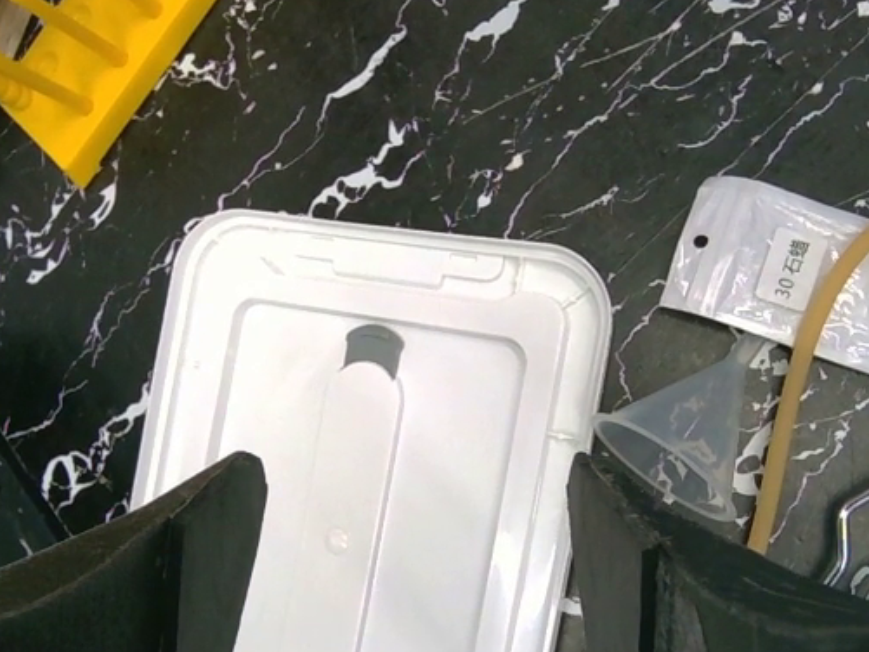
Q: State which side of the image the funnel @ 672,434 should be moved toward to align with the gripper.
A: left
B: right
A: A
Q: Which horizontal direction must the white packet @ 764,241 itself travel to be centred in the picture?
A: left
B: right
A: A
Q: Horizontal position check: is the white lid @ 385,354 right or left of the white packet @ 764,241 in the image?
A: left
B: right
A: A
